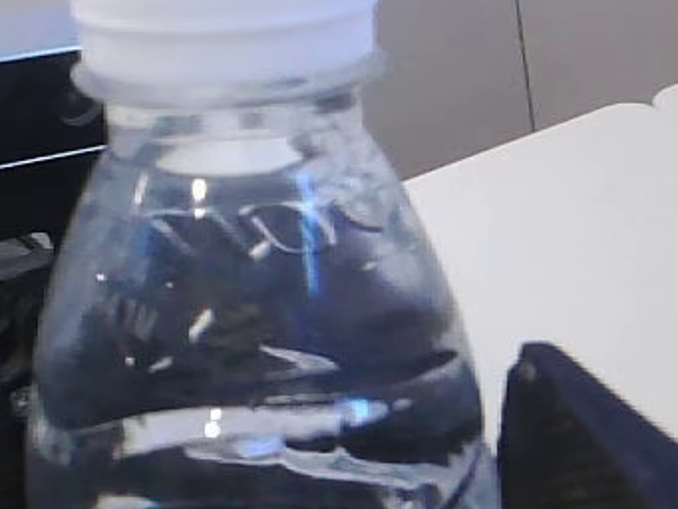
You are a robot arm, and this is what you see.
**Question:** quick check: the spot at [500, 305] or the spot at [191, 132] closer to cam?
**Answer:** The spot at [191, 132]

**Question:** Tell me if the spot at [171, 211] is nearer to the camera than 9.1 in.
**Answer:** Yes

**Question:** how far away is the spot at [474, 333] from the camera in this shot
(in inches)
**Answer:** 27.3 in

